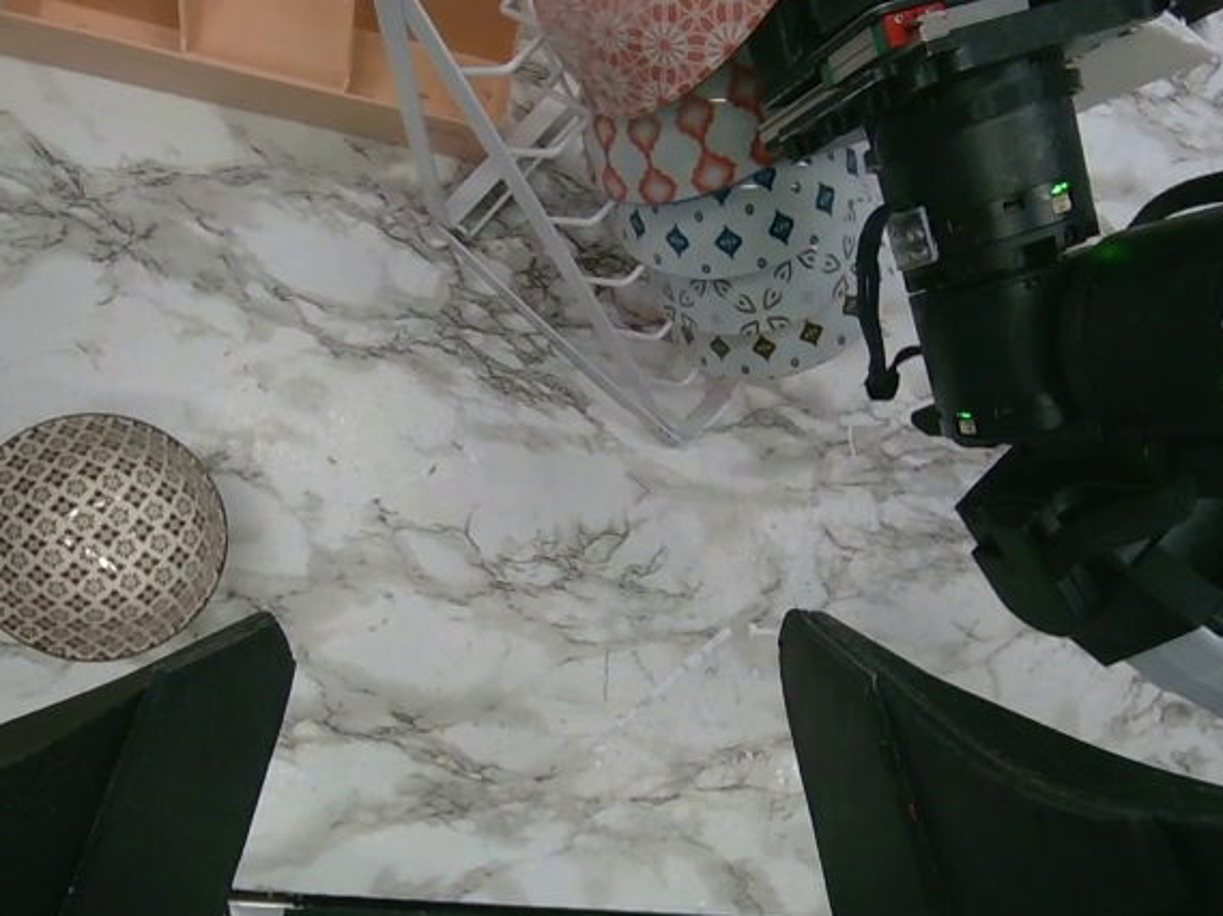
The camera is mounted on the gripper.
Query: Tell me how wide the brown-patterned bowl at (91, 523) is. Tell me briefly.
Result: Maybe 114 mm.
Query: Could you estimate how far the red-patterned bowl at (637, 50) is from the camera? Tell me briefly.
Result: Around 261 mm.
Query: Let me know the depth of the brown-patterned bowl at (91, 523). Tell me briefly.
Result: Close to 425 mm.
Query: What is the depth value of the rack at (669, 392)? Answer in a sentence.
Result: It's about 512 mm away.
